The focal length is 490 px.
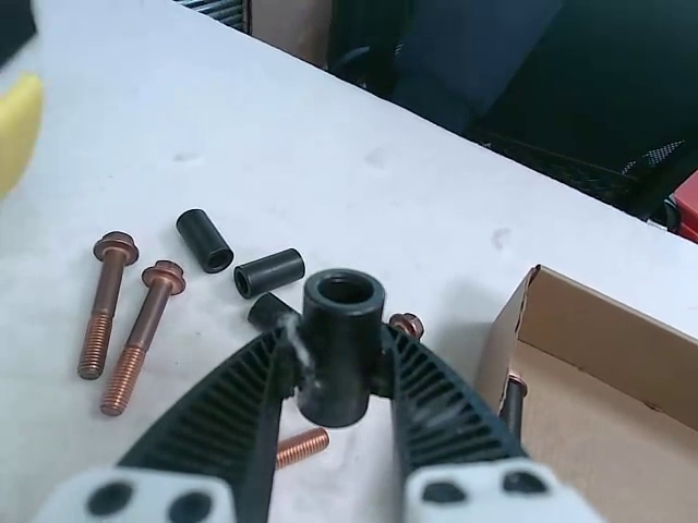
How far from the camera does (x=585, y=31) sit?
0.486 metres

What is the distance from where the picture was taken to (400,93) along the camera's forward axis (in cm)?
50.6

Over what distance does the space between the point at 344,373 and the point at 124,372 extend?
123mm

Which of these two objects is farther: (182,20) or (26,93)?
(182,20)

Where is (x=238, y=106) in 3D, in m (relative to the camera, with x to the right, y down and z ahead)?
(-0.093, -0.120, 0.381)

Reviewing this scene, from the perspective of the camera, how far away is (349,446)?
0.697 feet

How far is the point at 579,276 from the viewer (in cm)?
34.8

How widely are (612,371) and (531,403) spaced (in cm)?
5.5

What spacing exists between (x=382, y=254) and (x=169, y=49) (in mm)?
267

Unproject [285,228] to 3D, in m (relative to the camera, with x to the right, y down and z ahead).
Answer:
(-0.044, -0.021, 0.297)

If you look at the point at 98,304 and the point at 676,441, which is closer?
the point at 98,304

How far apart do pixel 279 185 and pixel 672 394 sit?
259 mm

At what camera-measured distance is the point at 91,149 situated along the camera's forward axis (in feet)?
0.976

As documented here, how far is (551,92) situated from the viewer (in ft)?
1.823

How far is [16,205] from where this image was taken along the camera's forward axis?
9.97 inches

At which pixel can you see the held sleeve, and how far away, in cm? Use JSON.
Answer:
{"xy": [339, 376], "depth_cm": 11.9}

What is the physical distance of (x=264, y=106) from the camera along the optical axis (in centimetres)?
39.2
